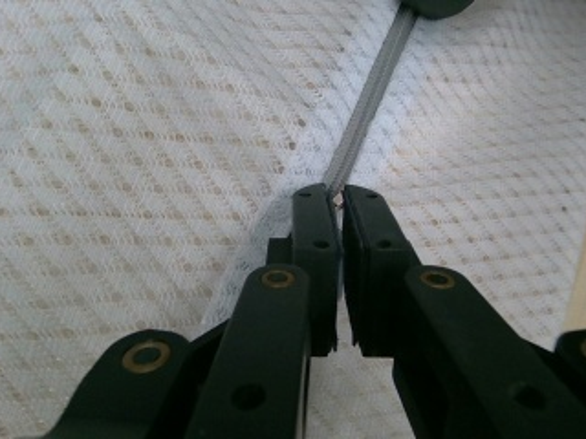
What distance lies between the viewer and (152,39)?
109 millimetres

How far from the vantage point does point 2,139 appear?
10.1 cm

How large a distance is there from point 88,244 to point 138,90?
0.042 metres

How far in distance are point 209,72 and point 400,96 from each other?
0.197 ft

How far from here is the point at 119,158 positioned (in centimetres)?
10.4

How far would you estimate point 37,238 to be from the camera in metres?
0.098

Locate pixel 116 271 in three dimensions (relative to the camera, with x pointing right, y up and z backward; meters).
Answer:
(-0.044, -0.013, -0.101)

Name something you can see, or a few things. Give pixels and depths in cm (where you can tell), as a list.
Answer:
- flat ribbed strip (368,101): 12.4 cm
- zipper (334,194)

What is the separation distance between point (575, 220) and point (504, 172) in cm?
3.2

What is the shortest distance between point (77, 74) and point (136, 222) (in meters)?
0.042

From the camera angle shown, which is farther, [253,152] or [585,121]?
[585,121]

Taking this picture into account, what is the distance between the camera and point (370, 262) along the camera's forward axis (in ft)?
0.213

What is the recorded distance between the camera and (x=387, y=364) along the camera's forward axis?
10.8 centimetres

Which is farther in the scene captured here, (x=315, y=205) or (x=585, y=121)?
(x=585, y=121)

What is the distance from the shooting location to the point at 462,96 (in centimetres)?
13.4

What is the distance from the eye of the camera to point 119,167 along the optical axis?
104 millimetres

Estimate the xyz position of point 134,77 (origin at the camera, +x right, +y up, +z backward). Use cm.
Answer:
(-4.2, 3.8, -10.7)

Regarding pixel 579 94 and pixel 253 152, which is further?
pixel 579 94
